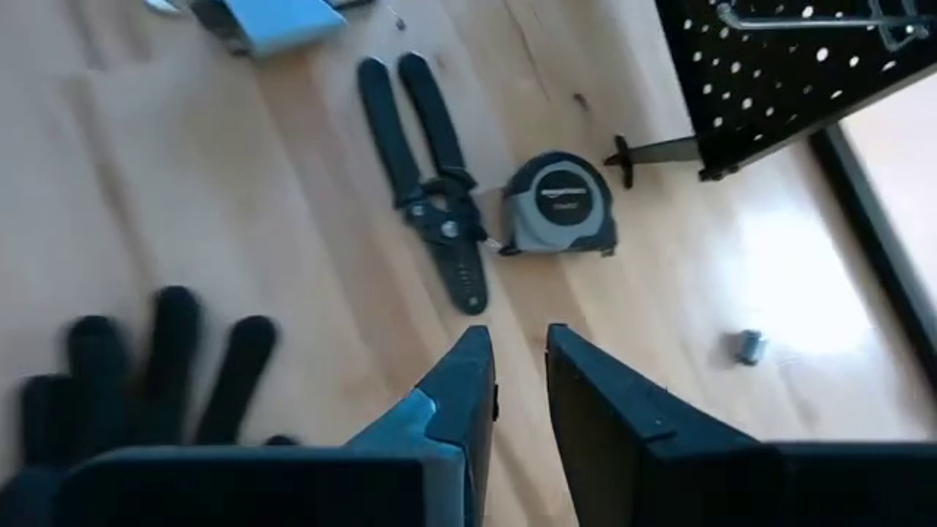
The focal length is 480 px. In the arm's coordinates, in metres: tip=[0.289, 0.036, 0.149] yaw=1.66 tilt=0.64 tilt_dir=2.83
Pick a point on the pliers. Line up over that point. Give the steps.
Pliers: at (450, 232)
Going straight down, the gripper lands at: (412, 359)
Error right in the picture ≈ 0.017 m
Error up in the picture ≈ 0.072 m
Picture right, in the arm's axes = (cos(yaw), sin(yaw)) = (cos(1.66), sin(1.66)) = (-0.089, 0.996)
Picture up, in the arm's axes = (-sin(yaw), cos(yaw)) = (-0.996, -0.089)
Move = error right × picture right + error up × picture up = 0.017 × (-0.089, 0.996) + 0.072 × (-0.996, -0.089) = (-0.073, 0.011) m
Target = tip + move = (0.289, 0.036) + (-0.073, 0.011) = (0.216, 0.047) m
Length of the move = √((-0.073)² + 0.011²) = 0.074 m
Already lined up (within 0.02 m)? 0.074 ≥ 0.02, so no
